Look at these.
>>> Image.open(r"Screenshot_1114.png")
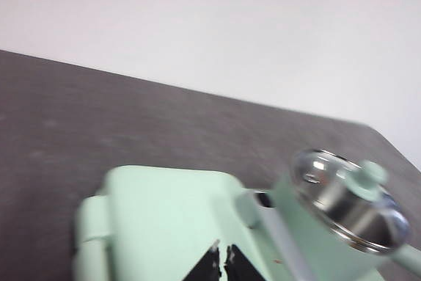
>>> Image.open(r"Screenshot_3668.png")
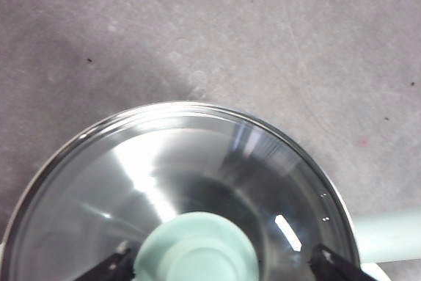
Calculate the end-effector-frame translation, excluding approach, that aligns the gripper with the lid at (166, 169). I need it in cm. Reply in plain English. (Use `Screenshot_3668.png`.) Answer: The sideways and vertical offset from the gripper's axis to the lid at (166, 169) is 2.7 cm left and 2.0 cm up.
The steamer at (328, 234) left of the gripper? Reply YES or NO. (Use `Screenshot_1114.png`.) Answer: NO
